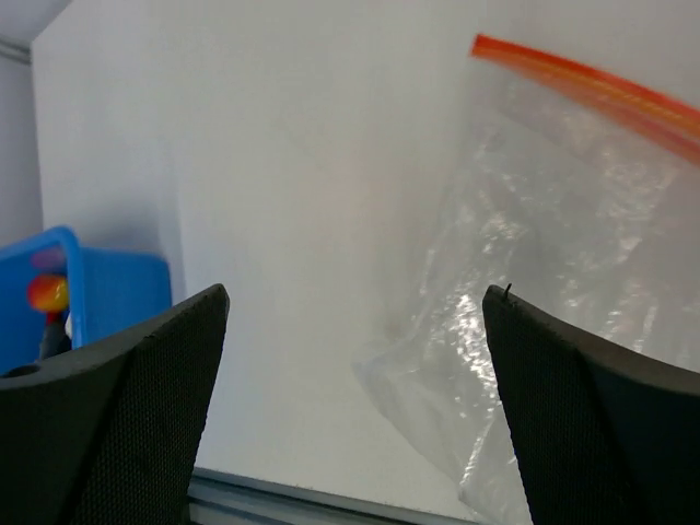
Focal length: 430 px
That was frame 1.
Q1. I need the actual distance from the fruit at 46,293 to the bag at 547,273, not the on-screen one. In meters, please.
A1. 0.669 m

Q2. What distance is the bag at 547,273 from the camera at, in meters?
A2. About 0.310 m from the camera.

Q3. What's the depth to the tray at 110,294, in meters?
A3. It's about 0.457 m away.

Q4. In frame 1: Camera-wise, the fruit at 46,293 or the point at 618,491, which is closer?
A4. The point at 618,491 is nearer.

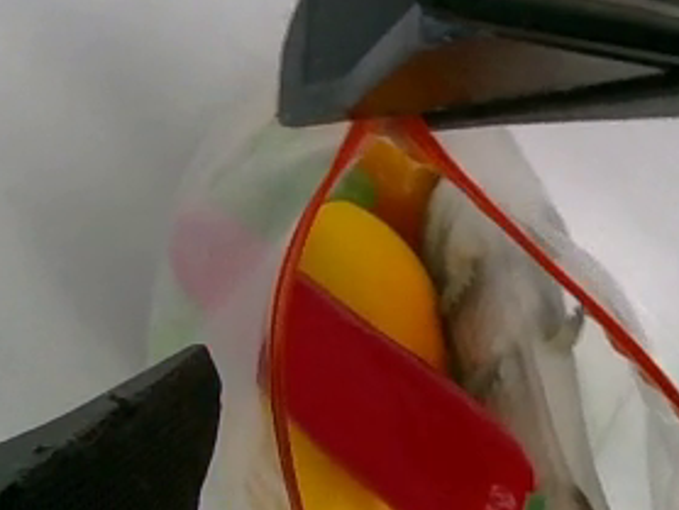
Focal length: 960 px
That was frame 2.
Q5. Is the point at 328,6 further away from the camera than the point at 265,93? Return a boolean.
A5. false

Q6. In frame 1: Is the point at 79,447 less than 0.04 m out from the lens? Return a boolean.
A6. false

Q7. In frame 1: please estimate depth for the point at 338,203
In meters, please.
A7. 0.419 m, roughly.

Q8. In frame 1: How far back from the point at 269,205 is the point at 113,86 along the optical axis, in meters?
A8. Close to 0.203 m.

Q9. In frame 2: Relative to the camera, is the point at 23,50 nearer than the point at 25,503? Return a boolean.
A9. false

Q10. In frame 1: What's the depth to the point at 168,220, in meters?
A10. Close to 0.564 m.

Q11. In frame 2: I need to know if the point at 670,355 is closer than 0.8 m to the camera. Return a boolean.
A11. true

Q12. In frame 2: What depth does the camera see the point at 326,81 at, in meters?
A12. Depth: 0.130 m.

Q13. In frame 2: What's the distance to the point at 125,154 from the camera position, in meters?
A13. Roughly 0.412 m from the viewpoint.

